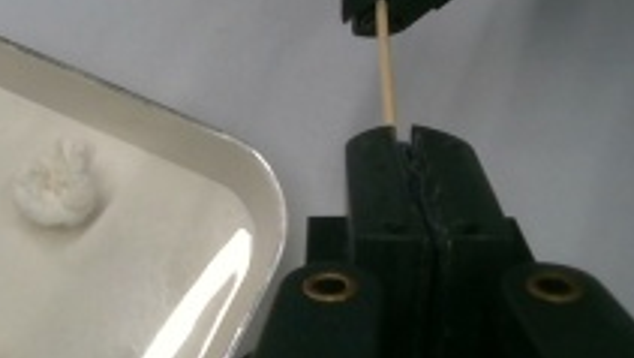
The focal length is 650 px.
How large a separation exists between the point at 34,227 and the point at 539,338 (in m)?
0.164

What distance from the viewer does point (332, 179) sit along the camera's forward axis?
0.205 meters

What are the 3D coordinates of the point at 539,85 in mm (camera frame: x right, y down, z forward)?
(78, -33, 225)

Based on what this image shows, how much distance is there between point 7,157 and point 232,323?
87mm

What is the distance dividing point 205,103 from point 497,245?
153 mm

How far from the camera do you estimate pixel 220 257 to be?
19.0cm

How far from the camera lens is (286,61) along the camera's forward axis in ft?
0.737

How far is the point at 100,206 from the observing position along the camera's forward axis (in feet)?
0.639

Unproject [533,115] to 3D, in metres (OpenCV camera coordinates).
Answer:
(0.074, -0.022, 0.219)

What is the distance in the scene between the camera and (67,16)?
0.750 feet

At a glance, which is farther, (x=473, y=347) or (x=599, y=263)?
(x=599, y=263)

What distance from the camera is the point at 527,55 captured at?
0.759 ft

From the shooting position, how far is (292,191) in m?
0.202

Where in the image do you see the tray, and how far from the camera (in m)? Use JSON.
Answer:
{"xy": [262, 194], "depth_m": 0.188}

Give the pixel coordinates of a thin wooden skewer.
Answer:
[386,70]

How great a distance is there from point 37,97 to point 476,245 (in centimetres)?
17.2

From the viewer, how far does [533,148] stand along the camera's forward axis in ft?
0.701

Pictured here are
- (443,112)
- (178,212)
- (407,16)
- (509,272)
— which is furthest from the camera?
(443,112)

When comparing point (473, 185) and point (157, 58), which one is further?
point (157, 58)
